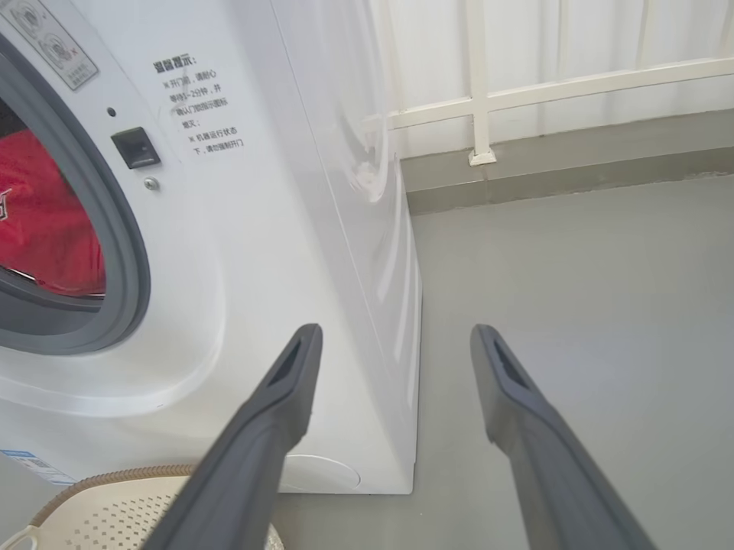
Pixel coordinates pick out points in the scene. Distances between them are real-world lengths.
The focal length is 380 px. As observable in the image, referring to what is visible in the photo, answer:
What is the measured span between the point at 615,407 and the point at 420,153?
793mm

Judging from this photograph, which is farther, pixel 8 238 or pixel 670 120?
pixel 670 120

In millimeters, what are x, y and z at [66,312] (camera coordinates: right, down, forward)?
(-306, 39, 384)

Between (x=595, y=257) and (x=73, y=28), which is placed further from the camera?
(x=595, y=257)

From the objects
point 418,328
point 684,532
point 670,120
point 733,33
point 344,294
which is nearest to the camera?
point 344,294

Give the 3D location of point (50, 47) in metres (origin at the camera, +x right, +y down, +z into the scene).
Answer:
(-0.164, -0.118, 0.191)

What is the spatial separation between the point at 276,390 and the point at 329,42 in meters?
0.277

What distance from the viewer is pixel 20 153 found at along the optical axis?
11.45 inches

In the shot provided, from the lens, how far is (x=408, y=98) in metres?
0.937

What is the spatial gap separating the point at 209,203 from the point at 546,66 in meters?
0.943

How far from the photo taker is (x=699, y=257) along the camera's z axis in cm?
62.2

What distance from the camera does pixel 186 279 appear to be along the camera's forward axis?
0.928 feet

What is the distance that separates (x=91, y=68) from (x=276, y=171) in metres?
0.111

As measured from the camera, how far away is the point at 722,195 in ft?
2.418

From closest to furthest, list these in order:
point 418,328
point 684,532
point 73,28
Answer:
point 73,28
point 684,532
point 418,328

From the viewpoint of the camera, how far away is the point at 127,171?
0.233 m

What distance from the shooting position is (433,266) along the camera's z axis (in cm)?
79.7

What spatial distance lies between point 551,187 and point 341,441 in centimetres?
79.5

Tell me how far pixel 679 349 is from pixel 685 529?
249 mm

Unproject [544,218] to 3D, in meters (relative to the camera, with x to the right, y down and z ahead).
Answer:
(0.405, -0.128, 0.831)

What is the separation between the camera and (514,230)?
827 millimetres

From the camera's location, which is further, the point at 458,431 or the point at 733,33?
the point at 733,33

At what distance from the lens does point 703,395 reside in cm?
44.4
